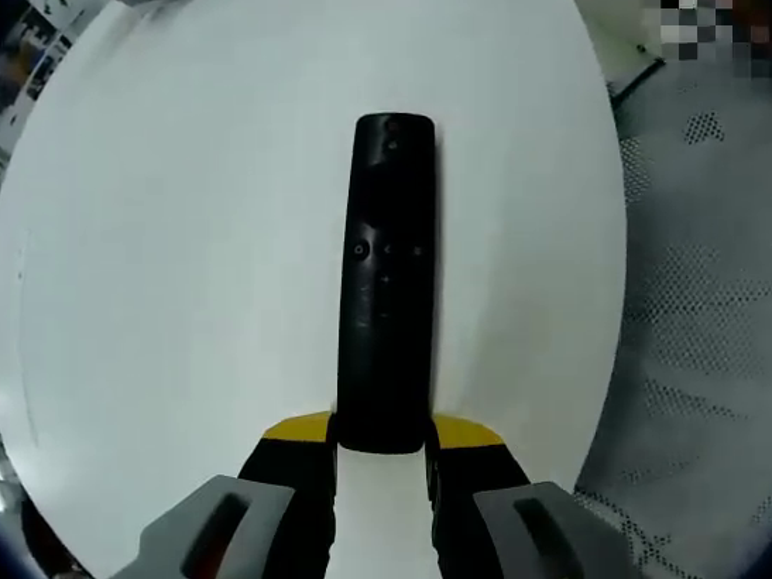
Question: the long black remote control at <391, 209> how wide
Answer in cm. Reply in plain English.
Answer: Approximately 3.4 cm.

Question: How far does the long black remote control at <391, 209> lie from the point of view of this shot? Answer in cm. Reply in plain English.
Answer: I'd say 11.2 cm.

